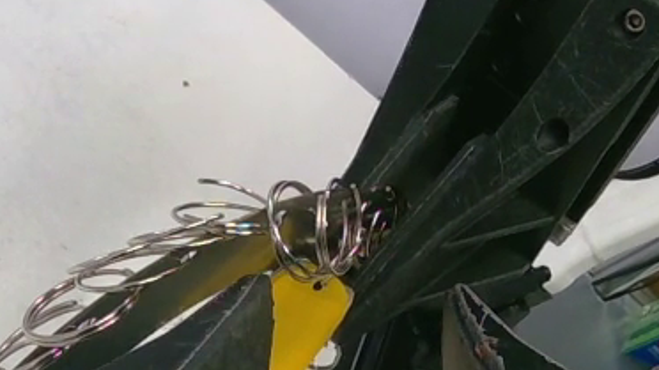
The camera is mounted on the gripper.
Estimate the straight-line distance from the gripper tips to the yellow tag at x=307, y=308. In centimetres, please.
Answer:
3.3 cm
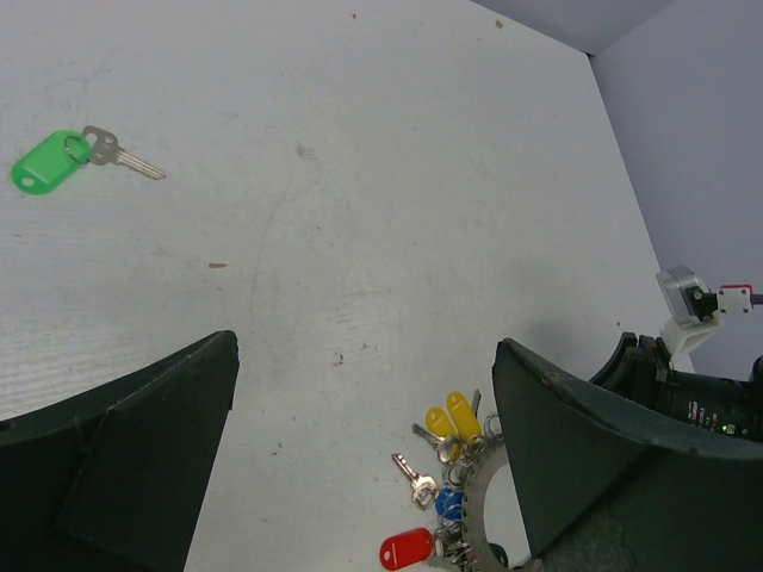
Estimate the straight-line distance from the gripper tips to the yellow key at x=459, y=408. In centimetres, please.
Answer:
28.8 cm
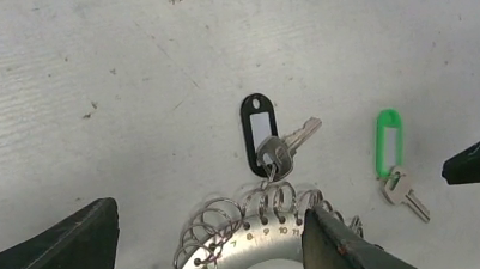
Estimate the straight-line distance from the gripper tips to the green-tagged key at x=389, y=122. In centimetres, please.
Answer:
20.9 cm
